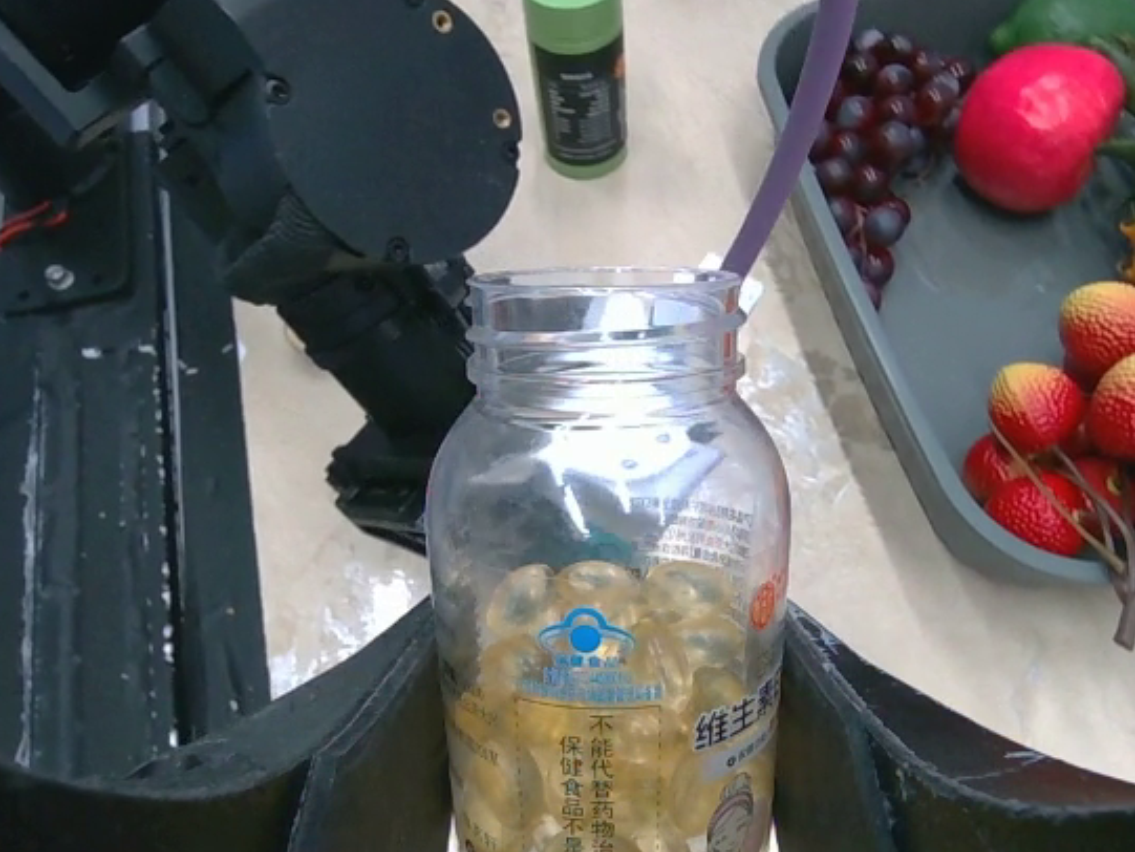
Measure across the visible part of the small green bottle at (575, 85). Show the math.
True span ≈ 4.5 cm
Edges: (537, 87), (623, 84)
Span in pixels = √((623 − 537)² + (87 − 84)²) = 86 px
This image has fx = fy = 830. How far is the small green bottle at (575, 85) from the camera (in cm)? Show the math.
Distance from the camera = focal length × true span / span in pixels = 830 × 4.5 / 86 = 43.4 cm
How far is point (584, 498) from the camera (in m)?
0.098
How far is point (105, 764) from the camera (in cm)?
34.9
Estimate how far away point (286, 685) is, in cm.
36.6
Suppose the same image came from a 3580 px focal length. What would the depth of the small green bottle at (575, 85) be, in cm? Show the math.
Distance from the camera = focal length × true span / span in pixels = 3580 × 4.5 / 86 = 187.3 cm
